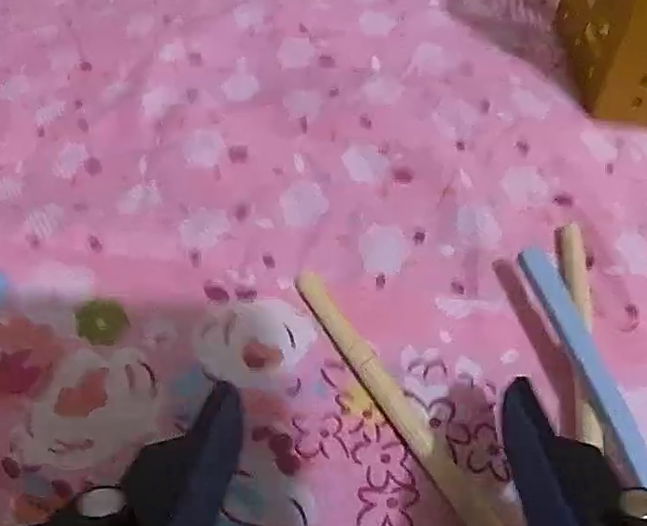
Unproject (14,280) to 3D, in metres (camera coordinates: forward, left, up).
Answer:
(0.157, 0.094, -0.006)

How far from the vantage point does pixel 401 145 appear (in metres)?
0.184

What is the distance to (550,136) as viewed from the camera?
0.186 metres

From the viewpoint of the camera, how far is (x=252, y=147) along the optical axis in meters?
0.186

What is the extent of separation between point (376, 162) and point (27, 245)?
0.376ft

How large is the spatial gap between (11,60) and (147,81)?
82 mm

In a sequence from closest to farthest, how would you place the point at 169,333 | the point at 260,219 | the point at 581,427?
the point at 581,427 → the point at 169,333 → the point at 260,219

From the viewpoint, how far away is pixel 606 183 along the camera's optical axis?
0.174 meters

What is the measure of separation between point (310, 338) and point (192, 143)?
8.2 cm

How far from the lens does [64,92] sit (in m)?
0.208

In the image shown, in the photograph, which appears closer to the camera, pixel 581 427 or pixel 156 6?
pixel 581 427

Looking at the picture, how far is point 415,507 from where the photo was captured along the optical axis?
0.121 meters

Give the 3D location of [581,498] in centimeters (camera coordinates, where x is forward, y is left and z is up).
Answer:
(7.7, -3.9, -3.6)

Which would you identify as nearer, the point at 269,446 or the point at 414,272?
the point at 269,446

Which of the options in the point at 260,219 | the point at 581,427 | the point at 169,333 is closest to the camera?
the point at 581,427

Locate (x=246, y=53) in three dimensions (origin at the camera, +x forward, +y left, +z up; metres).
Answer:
(0.215, 0.031, 0.082)

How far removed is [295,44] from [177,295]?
119 mm

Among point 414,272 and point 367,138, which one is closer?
point 414,272

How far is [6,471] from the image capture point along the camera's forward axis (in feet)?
0.409

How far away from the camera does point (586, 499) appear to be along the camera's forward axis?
0.076 metres

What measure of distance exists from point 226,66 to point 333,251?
0.097m

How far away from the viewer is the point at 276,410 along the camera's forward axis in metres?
0.136

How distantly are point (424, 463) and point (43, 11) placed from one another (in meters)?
0.272
